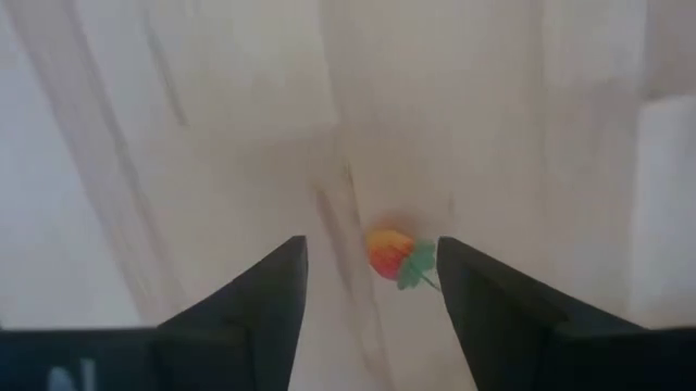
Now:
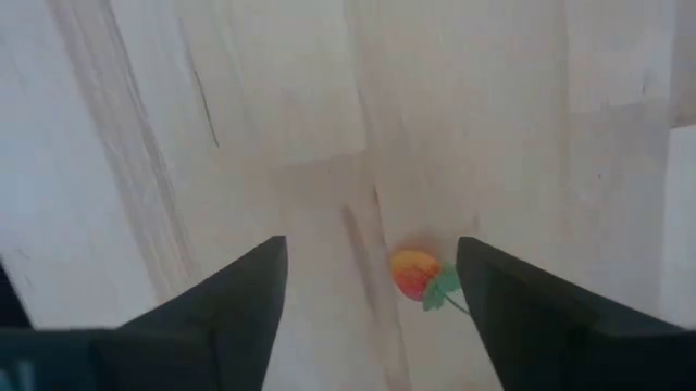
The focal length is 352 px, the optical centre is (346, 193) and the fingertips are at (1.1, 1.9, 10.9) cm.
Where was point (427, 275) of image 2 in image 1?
[402, 254]
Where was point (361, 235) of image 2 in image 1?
[335, 214]
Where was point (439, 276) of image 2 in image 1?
[414, 255]
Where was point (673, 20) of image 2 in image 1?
out of view
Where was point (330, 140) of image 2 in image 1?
[300, 115]
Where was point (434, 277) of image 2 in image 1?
[409, 256]
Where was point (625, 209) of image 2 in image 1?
[598, 187]
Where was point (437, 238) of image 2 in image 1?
[412, 217]
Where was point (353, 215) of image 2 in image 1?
[326, 193]
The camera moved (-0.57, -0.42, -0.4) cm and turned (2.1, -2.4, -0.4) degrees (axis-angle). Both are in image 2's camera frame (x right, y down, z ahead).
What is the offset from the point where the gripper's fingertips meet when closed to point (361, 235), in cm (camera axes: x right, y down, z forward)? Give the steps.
In image 1: (335, 214)
Lens distortion: small
Without the rotation = (335, 214) rotated by (-2.1, 2.4, 0.4) degrees = (350, 227)
Parallax in x = 350 − 361 = -11 px
Pixels from centre = 350 − 346 = 4 px
Depth = (focal length × move right − pixels from centre × move ahead) / parallax = (352 × (-0.57) − 4 × (-0.4)) / (-11) = (-200.64 − (-1.6)) / (-11) = -199.04 / (-11) = 18.1 cm
Right of the camera = (x − centre x) × depth / focal length = (361 − 346) × 18.1 / 352 = 0.8 cm
Down from the camera = (y − centre y) × depth / focal length = (235 − 193) × 18.1 / 352 = 2.2 cm
From the fingertips = (right, down, depth) − fingertips = (0.8, 2.2, 18.1) − (1.1, 1.9, 10.9) = (-0.3, 0.3, 7.2) cm
Would closing now pinch that exact spot? no
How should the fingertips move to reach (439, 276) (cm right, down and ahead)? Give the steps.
In image 1: (414, 255)
Lens distortion: small
Without the rotation = (414, 255) rotated by (-2.1, 2.4, 0.4) degrees = (429, 270)
Parallax in x = 429 − 439 = -10 px
Pixels from centre = 429 − 346 = 83 px
Depth = (focal length × move right − pixels from centre × move ahead) / parallax = (352 × (-0.57) − 83 × (-0.4)) / (-10) = (-200.64 − (-33.2)) / (-10) = -167.44 / (-10) = 16.7 cm
Right of the camera = (x − centre x) × depth / focal length = (439 − 346) × 16.7 / 352 = 4.4 cm
Down from the camera = (y − centre y) × depth / focal length = (276 − 193) × 16.7 / 352 = 3.9 cm
From the fingertips = (right, down, depth) − fingertips = (4.4, 3.9, 16.7) − (1.1, 1.9, 10.9) = (3.3, 2.0, 5.8) cm
Would closing now pinch that exact spot? no
